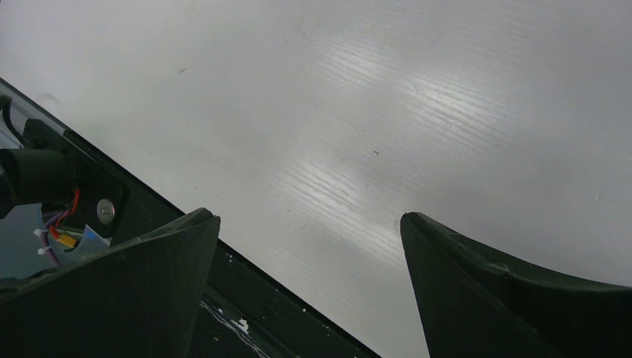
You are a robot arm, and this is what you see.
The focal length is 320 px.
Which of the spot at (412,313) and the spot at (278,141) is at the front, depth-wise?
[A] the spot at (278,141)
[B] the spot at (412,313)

B

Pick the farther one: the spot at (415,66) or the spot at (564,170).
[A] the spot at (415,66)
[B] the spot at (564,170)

A

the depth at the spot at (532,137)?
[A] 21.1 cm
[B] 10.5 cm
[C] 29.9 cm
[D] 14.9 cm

A

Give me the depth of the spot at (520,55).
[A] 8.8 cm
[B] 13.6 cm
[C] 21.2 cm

C

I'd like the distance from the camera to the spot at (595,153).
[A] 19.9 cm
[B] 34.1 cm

A

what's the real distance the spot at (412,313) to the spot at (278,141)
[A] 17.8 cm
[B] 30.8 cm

A

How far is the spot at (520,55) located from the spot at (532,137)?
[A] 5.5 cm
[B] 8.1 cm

A

